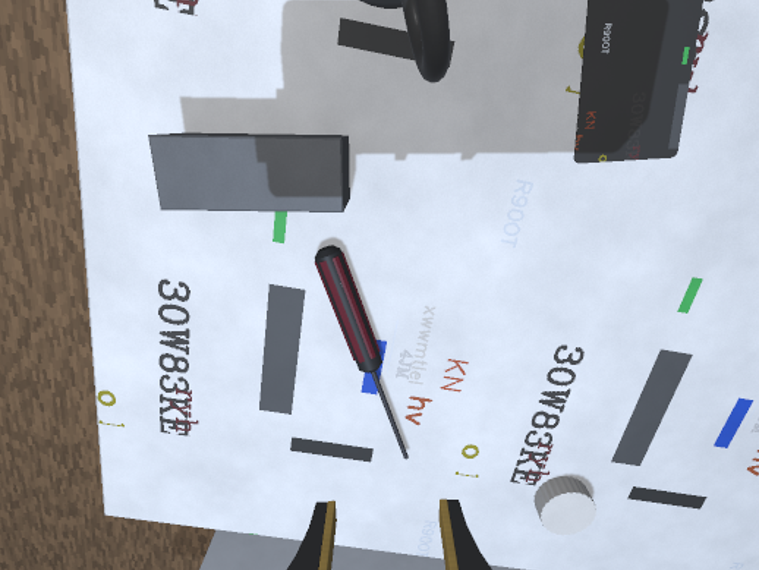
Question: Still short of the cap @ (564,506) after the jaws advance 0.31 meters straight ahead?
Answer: No

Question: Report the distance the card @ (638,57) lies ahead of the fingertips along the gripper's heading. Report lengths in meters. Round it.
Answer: Looks like 0.19 meters.

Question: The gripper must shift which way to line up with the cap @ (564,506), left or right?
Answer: right

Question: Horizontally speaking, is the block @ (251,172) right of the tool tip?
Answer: No

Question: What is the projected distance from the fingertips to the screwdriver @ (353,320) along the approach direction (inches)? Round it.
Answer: The screwdriver @ (353,320) is 7 inches ahead.

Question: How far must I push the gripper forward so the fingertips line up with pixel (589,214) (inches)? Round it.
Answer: Roughly 8 inches ahead of the tips.

